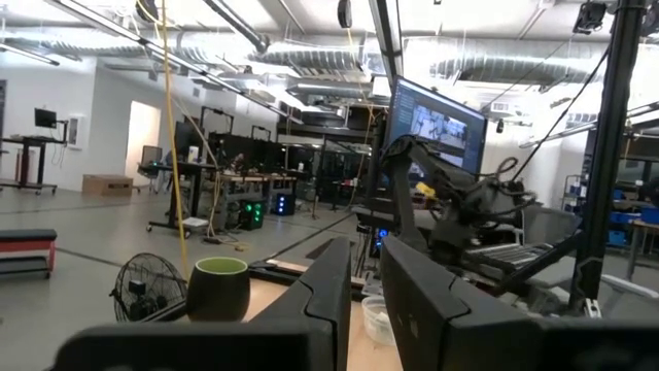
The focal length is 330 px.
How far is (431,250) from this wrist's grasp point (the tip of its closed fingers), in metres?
0.516

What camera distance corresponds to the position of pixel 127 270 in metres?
1.699

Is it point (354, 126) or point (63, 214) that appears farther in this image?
point (354, 126)

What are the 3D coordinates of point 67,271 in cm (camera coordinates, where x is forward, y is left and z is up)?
(265.0, 212.9, -66.4)

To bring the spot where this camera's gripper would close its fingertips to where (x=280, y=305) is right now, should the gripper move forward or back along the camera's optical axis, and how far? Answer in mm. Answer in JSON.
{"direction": "back", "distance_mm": 46}

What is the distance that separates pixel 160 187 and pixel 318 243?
3.265 metres

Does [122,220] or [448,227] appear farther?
[122,220]

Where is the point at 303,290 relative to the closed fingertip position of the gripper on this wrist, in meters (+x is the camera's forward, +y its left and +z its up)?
(-0.040, 0.016, -0.002)

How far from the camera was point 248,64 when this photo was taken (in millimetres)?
4882

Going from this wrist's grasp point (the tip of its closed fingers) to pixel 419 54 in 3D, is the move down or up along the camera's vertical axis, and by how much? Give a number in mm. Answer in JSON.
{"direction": "up", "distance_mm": 1670}

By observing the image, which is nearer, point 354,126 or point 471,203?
point 471,203

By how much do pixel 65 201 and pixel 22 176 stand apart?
83.9cm

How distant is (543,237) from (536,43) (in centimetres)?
302.4

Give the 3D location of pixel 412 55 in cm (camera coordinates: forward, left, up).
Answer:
(408.3, -98.6, 164.4)

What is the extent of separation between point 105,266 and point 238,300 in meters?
2.948

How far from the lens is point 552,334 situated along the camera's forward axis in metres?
0.035

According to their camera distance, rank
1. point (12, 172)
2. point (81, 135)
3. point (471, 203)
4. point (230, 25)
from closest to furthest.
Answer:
1. point (471, 203)
2. point (230, 25)
3. point (12, 172)
4. point (81, 135)

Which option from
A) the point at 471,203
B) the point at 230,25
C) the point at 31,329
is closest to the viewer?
the point at 471,203

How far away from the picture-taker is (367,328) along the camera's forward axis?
60.7 cm

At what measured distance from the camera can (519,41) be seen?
151.05 inches

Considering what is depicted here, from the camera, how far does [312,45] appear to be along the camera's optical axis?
4.355m

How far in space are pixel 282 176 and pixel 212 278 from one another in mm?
5132

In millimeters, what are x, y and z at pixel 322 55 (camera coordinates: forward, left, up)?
(4387, 123, 1764)

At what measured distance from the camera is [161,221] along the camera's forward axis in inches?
179.26

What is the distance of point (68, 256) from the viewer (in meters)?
2.976

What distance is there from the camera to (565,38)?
12.335 ft

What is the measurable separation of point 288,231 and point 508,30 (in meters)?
3.801
